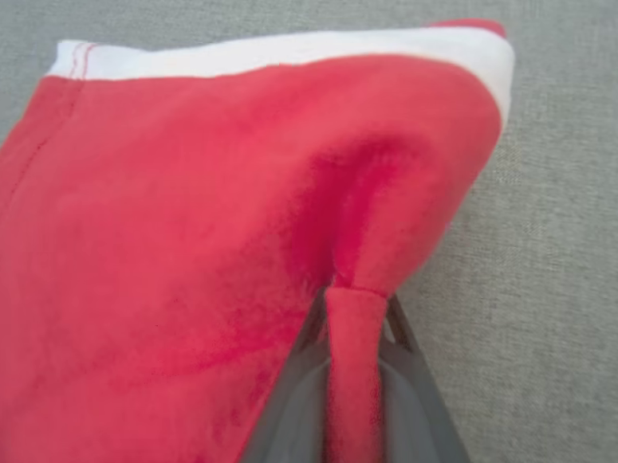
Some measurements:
What's the camera's distance to the point at (x=521, y=231), in cm?
12.8 centimeters or so.
What's the camera's distance to the point at (x=401, y=6), in cm?
18.2 centimeters or so.
What's the camera's distance to the point at (x=602, y=135), in cm?
13.4 centimeters or so.
What's the camera's distance to the point at (x=306, y=25), in cm?
18.8 centimeters or so.
What's the camera's distance to the point at (x=495, y=260), in cm?
12.6 centimeters or so.
What's the camera's distance to the point at (x=610, y=330), in cm?
10.9 centimeters or so.
